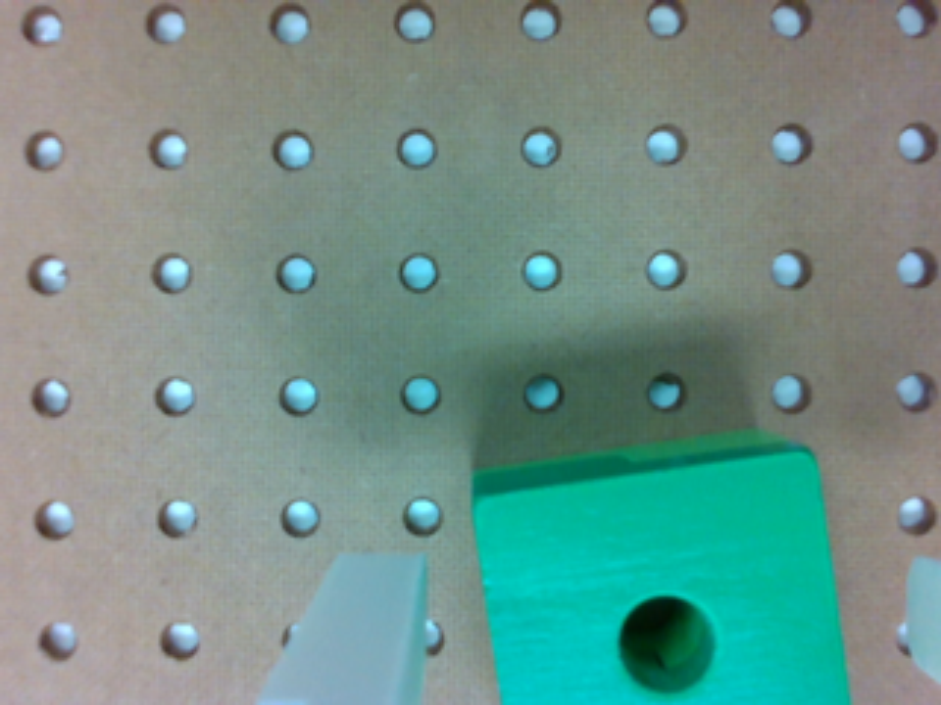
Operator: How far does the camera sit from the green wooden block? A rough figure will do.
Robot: Relative to the camera, the green wooden block sits at a depth of 15 centimetres.
